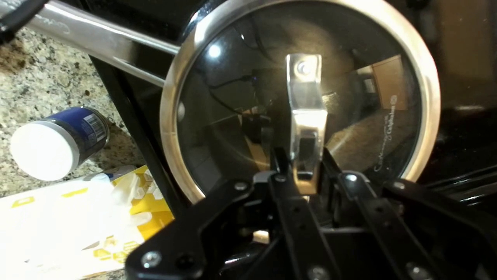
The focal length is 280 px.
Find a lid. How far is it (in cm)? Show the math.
Position in the image: (44, 148)
Edges: (23, 125), (64, 175)
Apparent size = √((64 - 23)² + (175 - 125)²) = 65 px
Actual size ≈ 6.4 cm
Depth = focal length · actual size / apparent size = 280 · 6.4 / 65 = 27.6 cm
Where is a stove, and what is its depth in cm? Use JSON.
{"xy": [454, 24], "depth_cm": 27.9}
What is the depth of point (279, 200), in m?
0.103
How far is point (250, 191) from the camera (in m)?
0.119
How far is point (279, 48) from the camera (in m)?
0.178
